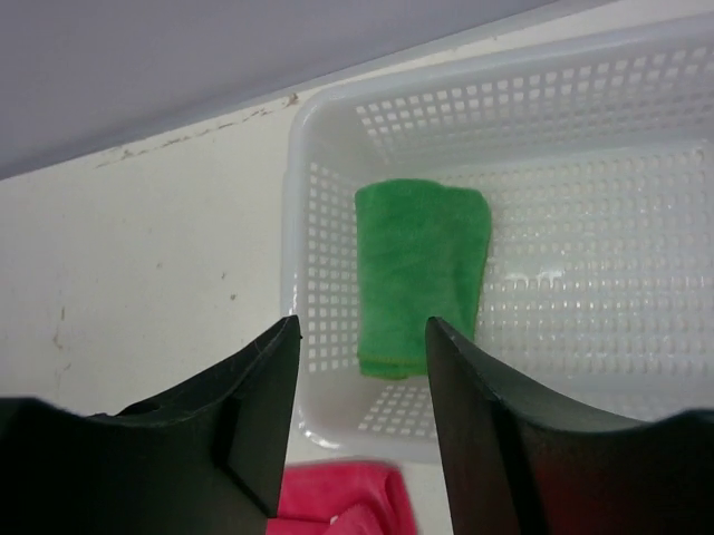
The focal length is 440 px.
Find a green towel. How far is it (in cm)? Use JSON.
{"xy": [422, 229], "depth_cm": 33.5}
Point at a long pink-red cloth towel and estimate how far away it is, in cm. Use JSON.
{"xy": [330, 498], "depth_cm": 40.0}
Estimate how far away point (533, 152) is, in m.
0.366
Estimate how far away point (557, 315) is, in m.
0.358
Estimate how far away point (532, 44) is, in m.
0.383
